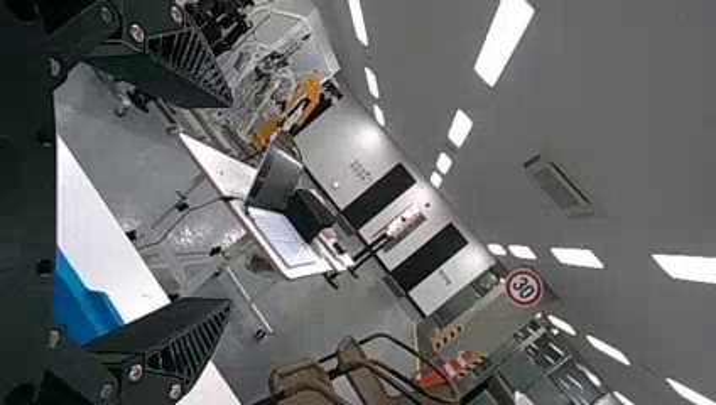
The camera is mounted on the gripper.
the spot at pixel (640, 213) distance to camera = 312 cm.
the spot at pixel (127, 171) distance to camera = 224 cm.
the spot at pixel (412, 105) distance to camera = 634 cm.
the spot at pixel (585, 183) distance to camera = 354 cm.
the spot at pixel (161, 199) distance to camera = 236 cm.
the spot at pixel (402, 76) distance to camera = 581 cm.
